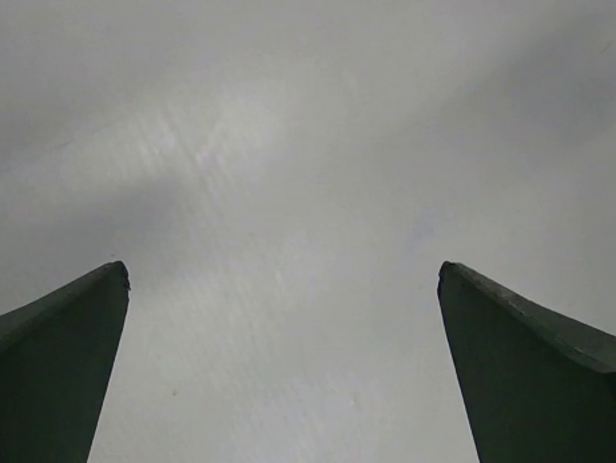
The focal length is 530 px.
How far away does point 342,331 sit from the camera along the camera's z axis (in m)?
0.32

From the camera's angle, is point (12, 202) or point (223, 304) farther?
point (223, 304)

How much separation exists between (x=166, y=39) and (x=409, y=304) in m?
0.22

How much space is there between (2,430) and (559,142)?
0.39 m

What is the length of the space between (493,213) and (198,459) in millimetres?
245

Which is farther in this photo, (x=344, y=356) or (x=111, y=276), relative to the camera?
(x=344, y=356)

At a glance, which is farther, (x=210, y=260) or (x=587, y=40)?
(x=587, y=40)

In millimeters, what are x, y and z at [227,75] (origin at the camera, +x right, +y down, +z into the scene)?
(-40, -77, 257)

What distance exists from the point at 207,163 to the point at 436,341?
0.661ft

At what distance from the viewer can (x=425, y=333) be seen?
355 mm

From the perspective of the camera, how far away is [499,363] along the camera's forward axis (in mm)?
110

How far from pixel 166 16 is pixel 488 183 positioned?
0.23 m

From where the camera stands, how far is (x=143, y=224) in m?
0.25

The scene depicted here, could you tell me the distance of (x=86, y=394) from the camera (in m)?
0.12

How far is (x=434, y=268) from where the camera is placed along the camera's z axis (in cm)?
34.8

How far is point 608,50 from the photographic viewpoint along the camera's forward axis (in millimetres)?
388

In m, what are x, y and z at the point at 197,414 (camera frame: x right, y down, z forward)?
(-0.060, 0.099, 0.285)

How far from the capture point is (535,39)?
351 mm

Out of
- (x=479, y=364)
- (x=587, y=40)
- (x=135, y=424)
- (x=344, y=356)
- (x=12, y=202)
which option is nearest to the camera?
(x=479, y=364)

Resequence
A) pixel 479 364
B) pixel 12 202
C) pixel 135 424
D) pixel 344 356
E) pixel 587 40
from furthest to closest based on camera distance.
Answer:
pixel 587 40, pixel 344 356, pixel 135 424, pixel 12 202, pixel 479 364

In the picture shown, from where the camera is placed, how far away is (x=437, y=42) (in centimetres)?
31.3

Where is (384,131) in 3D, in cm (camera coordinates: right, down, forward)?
(4.4, -5.8, 30.7)

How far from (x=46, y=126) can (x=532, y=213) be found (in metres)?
0.32
